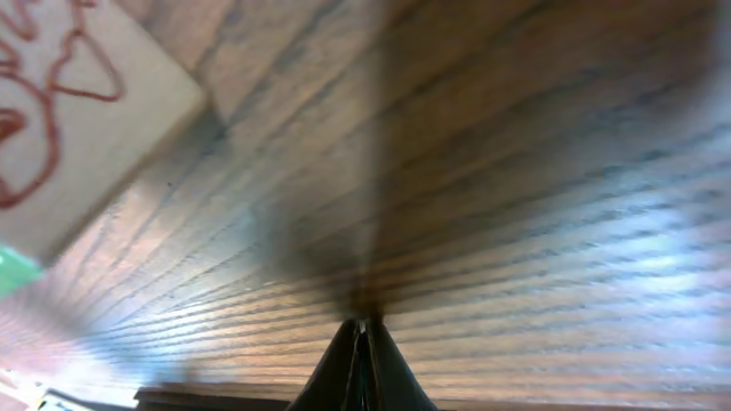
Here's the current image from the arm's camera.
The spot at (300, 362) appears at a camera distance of 136 millimeters.
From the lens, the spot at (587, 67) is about 38 millimeters away.
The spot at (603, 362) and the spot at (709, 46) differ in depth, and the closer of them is the spot at (709, 46).
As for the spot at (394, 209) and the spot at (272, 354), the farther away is the spot at (272, 354).
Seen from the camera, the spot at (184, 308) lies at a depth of 126 millimeters.
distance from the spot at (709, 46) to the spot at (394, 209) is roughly 42 millimeters
